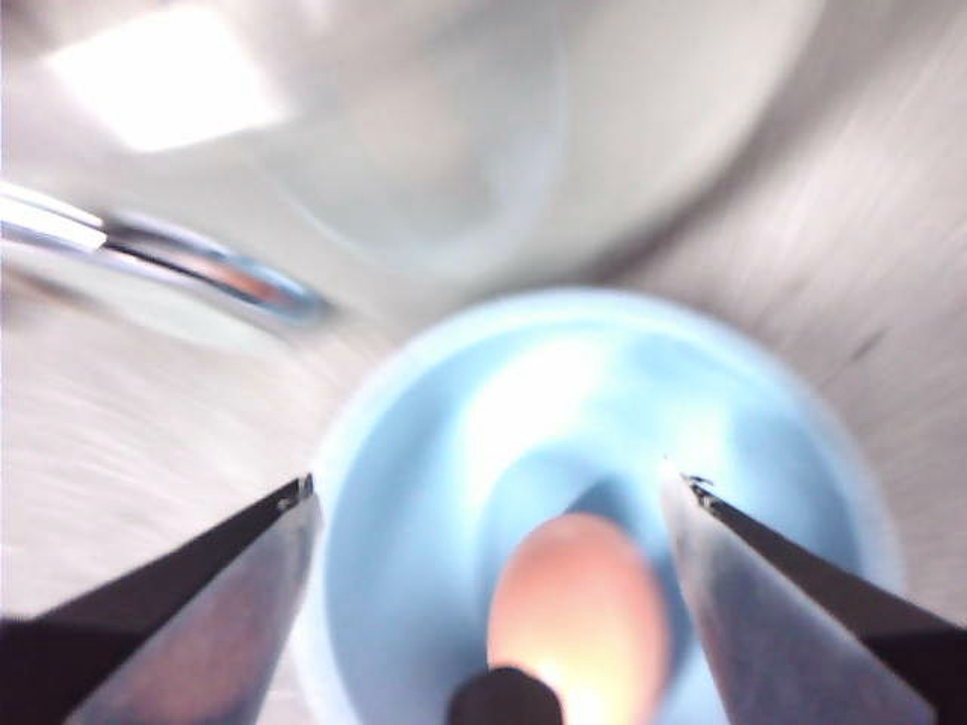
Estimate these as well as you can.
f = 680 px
In this wrist-cam shot, is the plate @ 454,453 on the left or the right side of the fingers? Reply in plain English.
I'd say left.
left or right to line up w/ the egg @ 583,612? Reply in plain English.
Pretty sure it's right.
